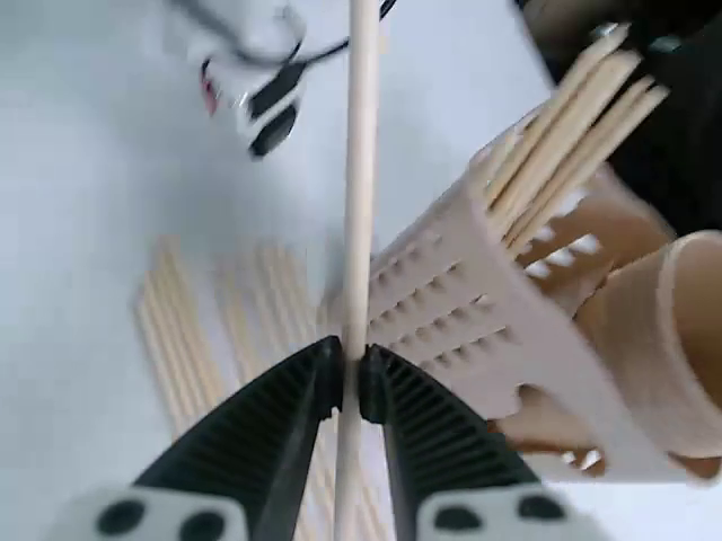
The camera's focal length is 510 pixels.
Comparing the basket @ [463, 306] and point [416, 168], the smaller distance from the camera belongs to the basket @ [463, 306].
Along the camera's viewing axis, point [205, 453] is 88 millimeters out.
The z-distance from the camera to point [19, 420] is 241 millimeters.
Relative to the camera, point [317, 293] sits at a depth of 327 millimeters.
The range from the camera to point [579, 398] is 198 millimeters.
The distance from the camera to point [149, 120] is 320 millimeters.
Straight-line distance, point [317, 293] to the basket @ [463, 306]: 130 millimeters.
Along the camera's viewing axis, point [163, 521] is 72 millimeters out.
